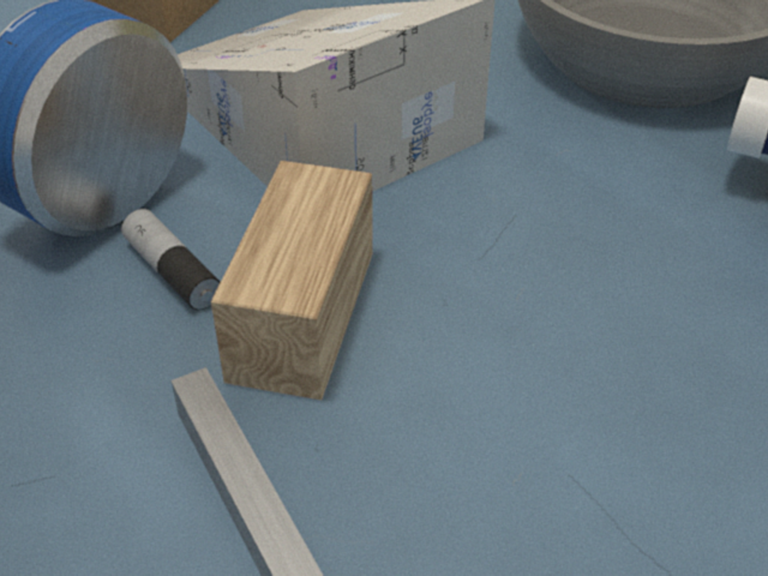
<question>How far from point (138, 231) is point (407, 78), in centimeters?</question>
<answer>12.0 cm</answer>
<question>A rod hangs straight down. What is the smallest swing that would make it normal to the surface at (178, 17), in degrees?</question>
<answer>90°</answer>
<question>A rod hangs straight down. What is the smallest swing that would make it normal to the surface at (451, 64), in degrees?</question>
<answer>90°</answer>
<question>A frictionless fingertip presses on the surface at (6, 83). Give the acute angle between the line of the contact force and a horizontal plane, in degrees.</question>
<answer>50°</answer>
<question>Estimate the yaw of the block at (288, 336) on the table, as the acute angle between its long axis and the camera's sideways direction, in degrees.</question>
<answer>77°</answer>
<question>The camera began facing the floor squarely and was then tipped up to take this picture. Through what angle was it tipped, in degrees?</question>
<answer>46°</answer>
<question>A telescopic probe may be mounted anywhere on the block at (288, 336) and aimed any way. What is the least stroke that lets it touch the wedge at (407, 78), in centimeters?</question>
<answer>1.3 cm</answer>
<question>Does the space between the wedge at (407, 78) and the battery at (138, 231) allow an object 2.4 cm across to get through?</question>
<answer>Yep</answer>
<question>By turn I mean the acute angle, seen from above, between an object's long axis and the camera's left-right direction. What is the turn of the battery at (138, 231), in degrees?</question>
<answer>51°</answer>
